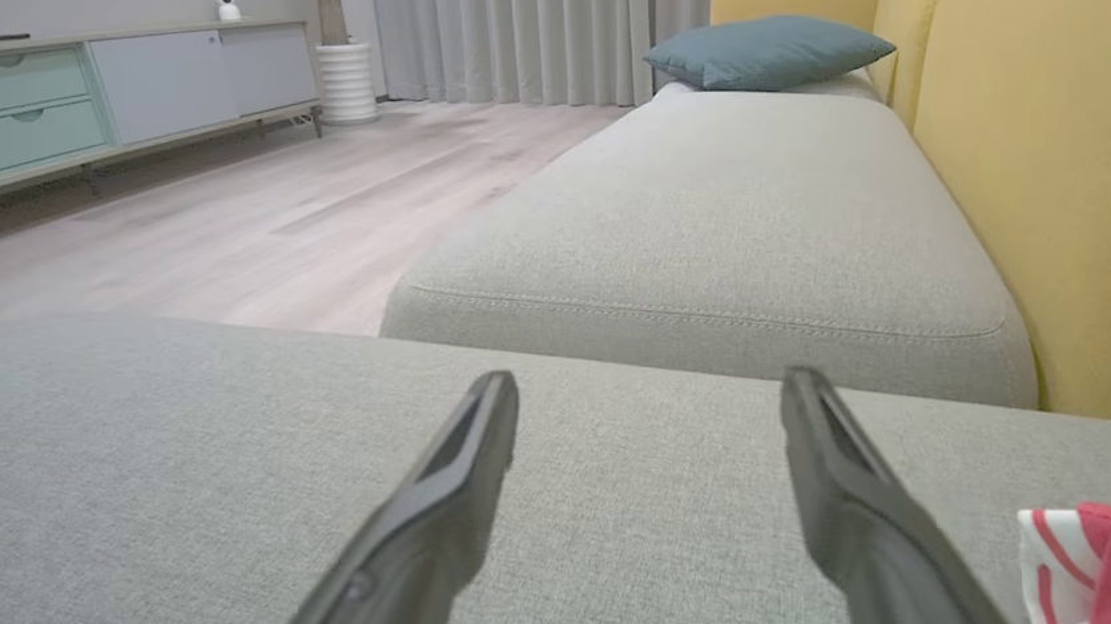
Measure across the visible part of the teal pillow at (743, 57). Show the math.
Physical size ≈ 51.9 cm
Endpoints: (662, 70), (878, 38)
Size in the image = √((878 - 662)² + (70 - 38)²) = 218 px
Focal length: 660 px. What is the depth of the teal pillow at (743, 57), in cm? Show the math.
Distance = focal length × physical size / size in the image = 660 × 51.9 / 218 = 157.1 cm
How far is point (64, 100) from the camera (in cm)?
190.2
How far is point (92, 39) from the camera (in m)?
1.935
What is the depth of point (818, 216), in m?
0.619
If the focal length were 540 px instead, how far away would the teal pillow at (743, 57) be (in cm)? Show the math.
Distance = focal length × physical size / size in the image = 540 × 51.9 / 218 = 128.6 cm
